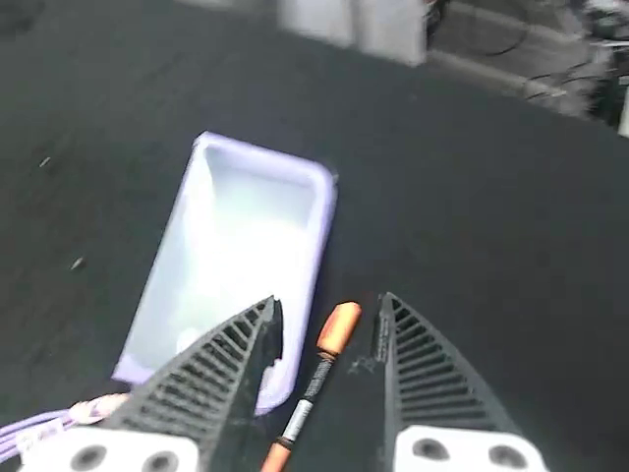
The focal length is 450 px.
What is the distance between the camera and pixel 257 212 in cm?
38.4

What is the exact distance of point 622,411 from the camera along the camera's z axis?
0.318 meters

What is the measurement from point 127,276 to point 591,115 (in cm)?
112.9

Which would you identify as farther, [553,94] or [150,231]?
[553,94]

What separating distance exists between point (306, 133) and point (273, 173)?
0.164 ft

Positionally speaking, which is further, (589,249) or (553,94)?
(553,94)

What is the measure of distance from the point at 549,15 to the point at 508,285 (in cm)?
126.9

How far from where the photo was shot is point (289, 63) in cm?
43.4

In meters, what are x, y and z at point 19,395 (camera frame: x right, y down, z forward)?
(-0.221, 0.124, 0.340)

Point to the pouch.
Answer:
(241, 251)

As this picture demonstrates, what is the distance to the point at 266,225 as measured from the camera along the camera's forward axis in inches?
14.95

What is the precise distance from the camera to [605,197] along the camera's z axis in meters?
0.375

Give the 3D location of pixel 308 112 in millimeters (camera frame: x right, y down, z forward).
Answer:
(0, -112, 414)

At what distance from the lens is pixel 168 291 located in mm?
364

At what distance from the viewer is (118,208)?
0.389 metres

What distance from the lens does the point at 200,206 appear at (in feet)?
1.268

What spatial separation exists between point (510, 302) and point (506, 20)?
48.22 inches
